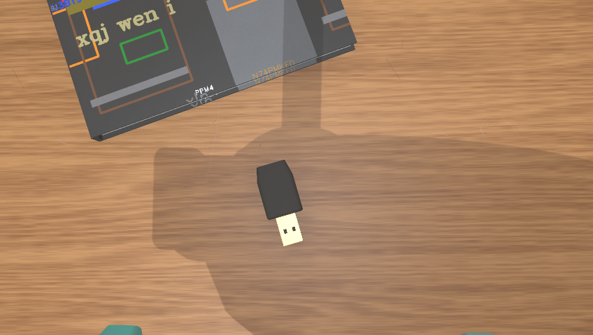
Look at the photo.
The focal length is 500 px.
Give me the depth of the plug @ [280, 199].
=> 20.1 cm, roughly.
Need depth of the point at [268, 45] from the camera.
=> 21.0 cm, roughly.
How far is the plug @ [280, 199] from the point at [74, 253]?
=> Best guess: 9.1 cm.
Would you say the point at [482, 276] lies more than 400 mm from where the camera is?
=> no
